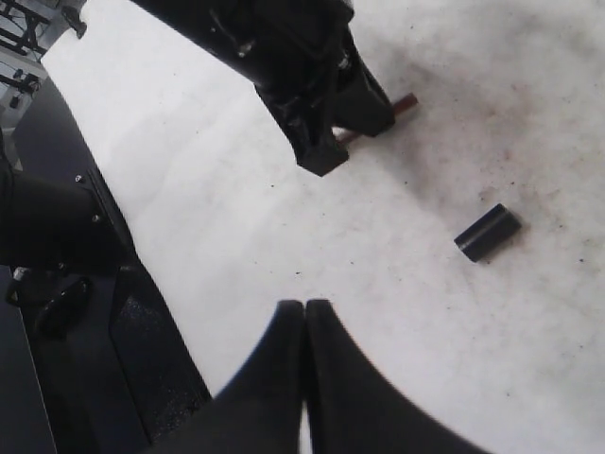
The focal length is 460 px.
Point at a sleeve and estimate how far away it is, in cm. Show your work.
Position in the image: (487, 232)
Endpoints: (463, 254), (513, 213)
Size in pixels = √((513 − 463)² + (254 − 213)²) = 65 px
True size ≈ 3.5 cm
Depth = focal length × true size ÷ size in pixels = 460 × 3.5 ÷ 65 = 24.8 cm
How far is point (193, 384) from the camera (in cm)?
38.1
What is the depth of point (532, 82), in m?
0.281
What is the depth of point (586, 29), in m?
0.269
